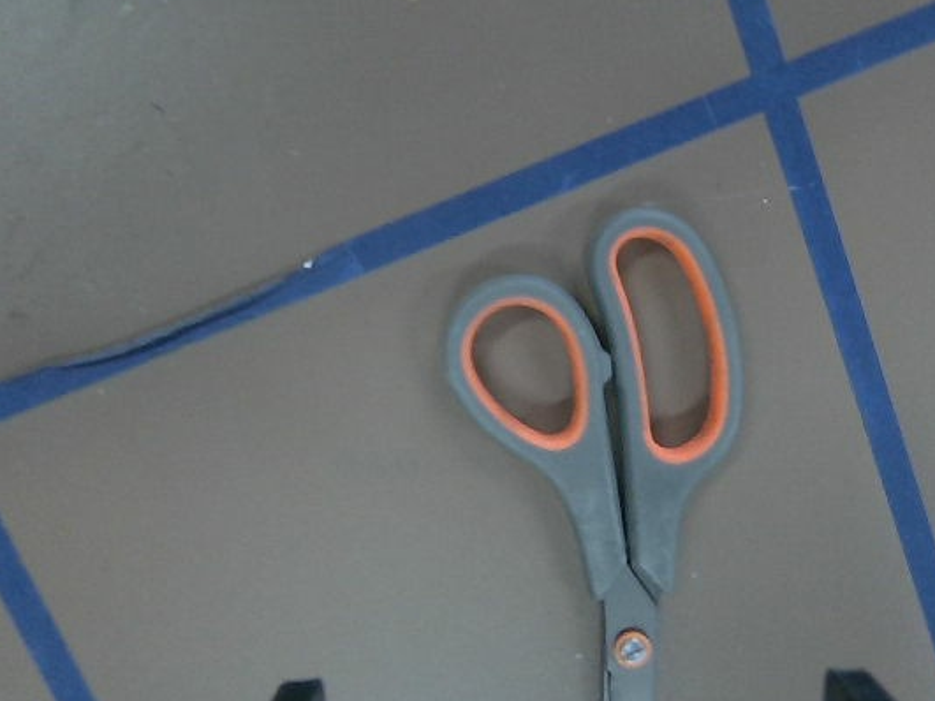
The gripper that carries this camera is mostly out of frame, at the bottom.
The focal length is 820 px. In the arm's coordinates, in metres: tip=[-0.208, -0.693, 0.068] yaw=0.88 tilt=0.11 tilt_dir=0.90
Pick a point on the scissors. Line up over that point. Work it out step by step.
Scissors: at (624, 504)
Spot straight below the gripper: (524, 575)
Gap right in the picture ≈ 0.027 m
Gap up in the picture ≈ 0.021 m
Picture right, in the arm's axes = (cos(yaw), sin(yaw)) = (cos(0.88), sin(0.88)) = (0.637, 0.771)
Picture up, in the arm's axes = (-sin(yaw), cos(yaw)) = (-0.771, 0.637)
Move = gap right · picture right + gap up · picture up = 0.027 · (0.637, 0.771) + 0.021 · (-0.771, 0.637) = (0.001, 0.034) m
New position = tip + move = (-0.208, -0.693) + (0.001, 0.034) = (-0.207, -0.659) m
Distance to move = √(0.001² + 0.034²) = 0.034 m
Lined up already (within 0.02 m)? 0.034 ≥ 0.02, so no
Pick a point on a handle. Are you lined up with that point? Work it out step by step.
Handle: at (659, 474)
Spot straight below the gripper: (524, 575)
Gap right in the picture ≈ 0.035 m
Gap up in the picture ≈ 0.029 m
Picture right, in the arm's axes = (cos(yaw), sin(yaw)) = (cos(0.88), sin(0.88)) = (0.637, 0.771)
Picture up, in the arm's axes = (-sin(yaw), cos(yaw)) = (-0.771, 0.637)
Move = gap right · picture right + gap up · picture up = 0.035 · (0.637, 0.771) + 0.029 · (-0.771, 0.637) = (0.000, 0.045) m
New position = tip + move = (-0.208, -0.693) + (0.000, 0.045) = (-0.208, -0.648) m
Distance to move = √(0.000² + 0.045²) = 0.045 m
Lined up (within 0.02 m)? 0.045 ≥ 0.02, so no
